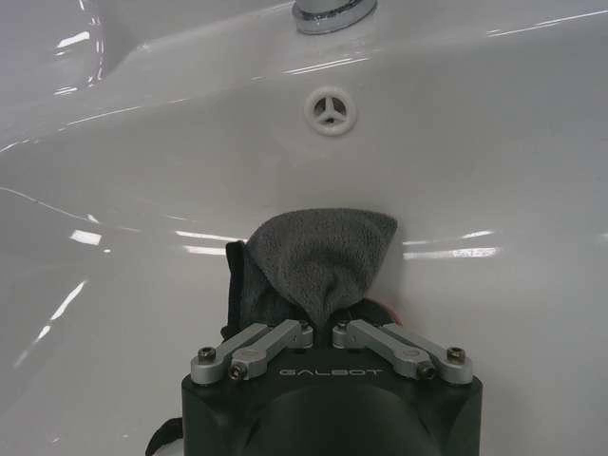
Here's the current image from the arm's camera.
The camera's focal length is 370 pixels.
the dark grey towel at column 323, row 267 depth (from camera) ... 175 millimeters
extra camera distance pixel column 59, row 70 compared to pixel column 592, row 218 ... 94 millimeters
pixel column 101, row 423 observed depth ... 235 millimeters
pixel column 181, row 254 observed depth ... 264 millimeters
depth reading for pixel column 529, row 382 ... 181 millimeters
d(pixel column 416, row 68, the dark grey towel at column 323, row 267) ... 106 millimeters
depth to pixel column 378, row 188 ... 218 millimeters
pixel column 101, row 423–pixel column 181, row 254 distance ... 119 millimeters
